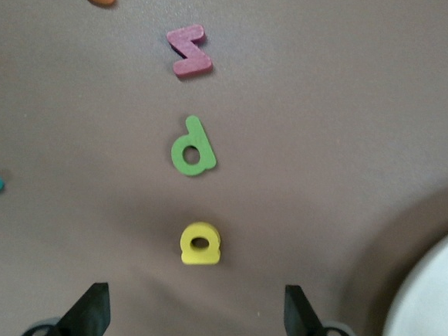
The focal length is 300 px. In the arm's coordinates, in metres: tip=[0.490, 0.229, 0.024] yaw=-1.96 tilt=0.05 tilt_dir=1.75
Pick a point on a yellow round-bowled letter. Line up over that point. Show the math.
Yellow round-bowled letter: at (200, 244)
Spot straight below the gripper: (204, 268)
Gap right in the image ≈ -0.002 m
Gap up in the image ≈ 0.016 m
Image right, in the arm's axes = (cos(yaw), sin(yaw)) = (cos(-1.96), sin(-1.96)) = (-0.379, -0.925)
Image up, in the arm's axes = (-sin(yaw), cos(yaw)) = (0.925, -0.379)
Move = gap right * image right + gap up * image up = -0.002 * (-0.379, -0.925) + 0.016 * (0.925, -0.379) = (0.016, -0.004) m
Goal = tip + move = (0.490, 0.229) + (0.016, -0.004) = (0.506, 0.225) m
Length of the move = sqrt(0.016^2 + (-0.004)^2) = 0.016 m
Lined up to begin with (within 0.02 m)? 0.016 < 0.02, so yes
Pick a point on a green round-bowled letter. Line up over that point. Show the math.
Green round-bowled letter: at (193, 148)
Spot straight below the gripper: (204, 268)
Gap right in the image ≈ -0.006 m
Gap up in the image ≈ 0.078 m
Image right, in the arm's axes = (cos(yaw), sin(yaw)) = (cos(-1.96), sin(-1.96)) = (-0.379, -0.925)
Image up, in the arm's axes = (-sin(yaw), cos(yaw)) = (0.925, -0.379)
Move = gap right * image right + gap up * image up = -0.006 * (-0.379, -0.925) + 0.078 * (0.925, -0.379) = (0.074, -0.024) m
Goal = tip + move = (0.490, 0.229) + (0.074, -0.024) = (0.564, 0.205) m
Length of the move = sqrt(0.074^2 + (-0.024)^2) = 0.078 m
Lined up to begin with (within 0.02 m)? 0.078 >= 0.02, so no
